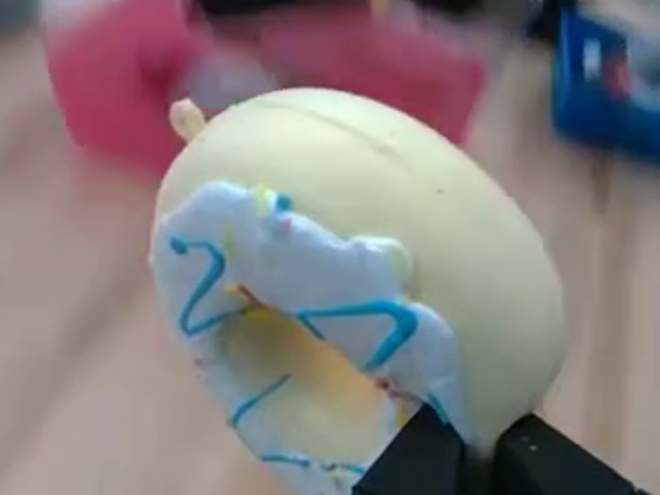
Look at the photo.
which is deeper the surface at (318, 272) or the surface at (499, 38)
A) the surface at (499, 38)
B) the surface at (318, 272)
A)
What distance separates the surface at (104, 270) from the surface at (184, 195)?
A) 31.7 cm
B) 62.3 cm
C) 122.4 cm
A)
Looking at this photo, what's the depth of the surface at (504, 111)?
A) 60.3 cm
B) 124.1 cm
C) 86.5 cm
A)
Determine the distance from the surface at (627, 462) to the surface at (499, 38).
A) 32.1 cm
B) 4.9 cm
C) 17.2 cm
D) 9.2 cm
A)
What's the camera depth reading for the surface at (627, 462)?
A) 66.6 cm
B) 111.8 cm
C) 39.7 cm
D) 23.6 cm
C)
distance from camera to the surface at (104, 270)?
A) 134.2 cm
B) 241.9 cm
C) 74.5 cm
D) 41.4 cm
D)
